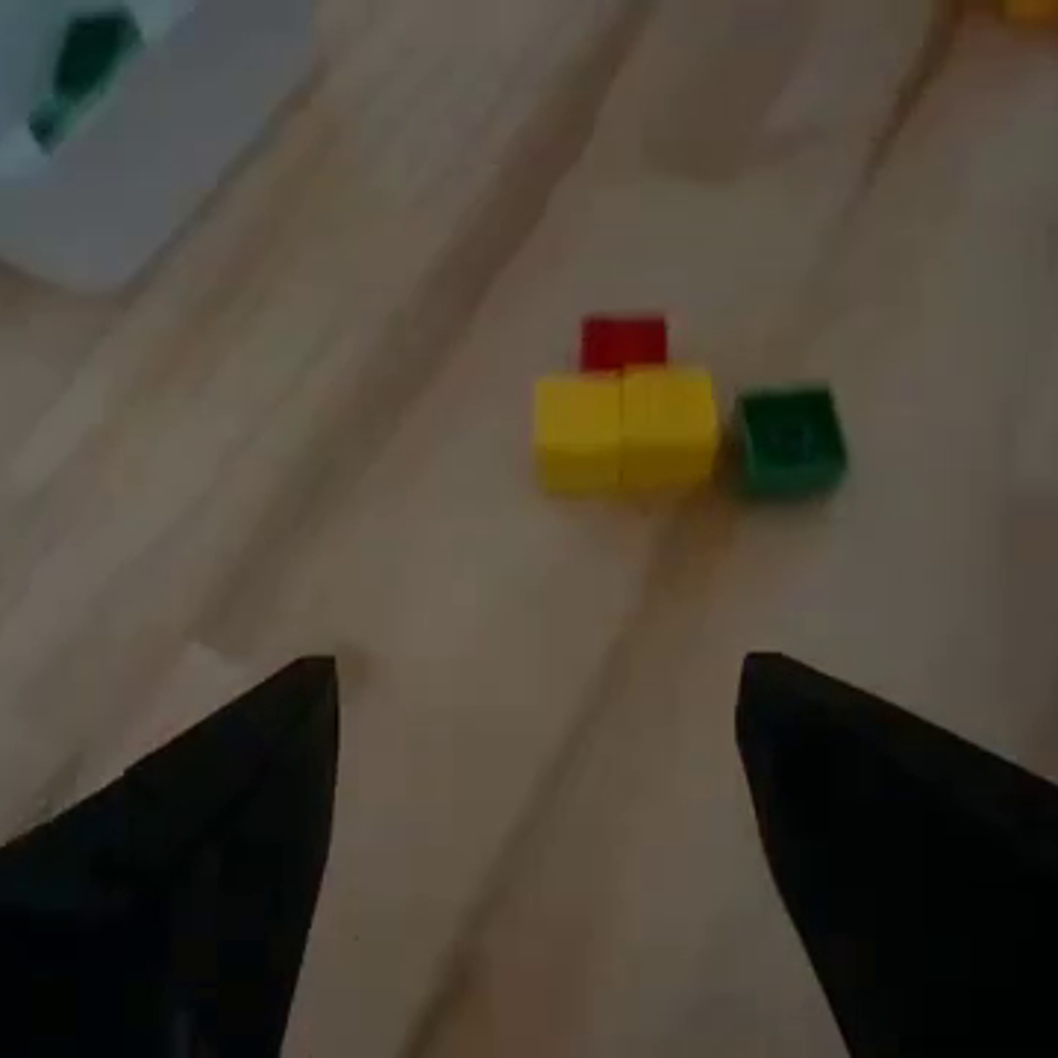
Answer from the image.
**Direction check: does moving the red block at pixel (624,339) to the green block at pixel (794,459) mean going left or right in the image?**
right

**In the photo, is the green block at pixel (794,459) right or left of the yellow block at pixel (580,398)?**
right

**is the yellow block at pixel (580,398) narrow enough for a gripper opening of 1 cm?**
no

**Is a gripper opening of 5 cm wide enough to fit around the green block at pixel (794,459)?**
yes

